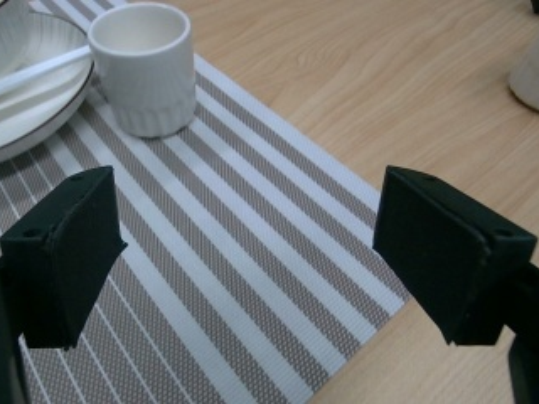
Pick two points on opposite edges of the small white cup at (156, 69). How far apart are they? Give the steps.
Actual size ≈ 6.2 cm
Edge pixels: (96, 74), (194, 66)
Size in pixels = √((194 - 96)² + (74 - 66)²) = 98 px
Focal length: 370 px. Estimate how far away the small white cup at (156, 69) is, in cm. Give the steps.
Distance = focal length × actual size / size in pixels = 370 × 6.2 / 98 = 23.4 cm
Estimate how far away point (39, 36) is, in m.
0.315
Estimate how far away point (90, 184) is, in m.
0.090
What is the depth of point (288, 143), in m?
0.259
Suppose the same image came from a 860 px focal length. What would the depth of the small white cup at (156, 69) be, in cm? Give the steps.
Distance = focal length × actual size / size in pixels = 860 × 6.2 / 98 = 54.4 cm
